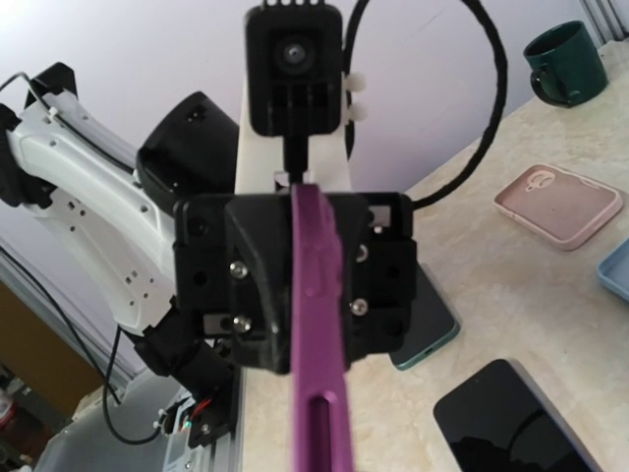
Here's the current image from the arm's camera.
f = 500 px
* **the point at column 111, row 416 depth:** 79.7 centimeters
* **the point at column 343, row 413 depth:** 6.9 centimeters
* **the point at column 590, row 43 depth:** 56.3 centimeters
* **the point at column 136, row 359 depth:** 86.9 centimeters
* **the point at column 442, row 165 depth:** 72.5 centimeters
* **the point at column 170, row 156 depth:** 26.7 centimeters
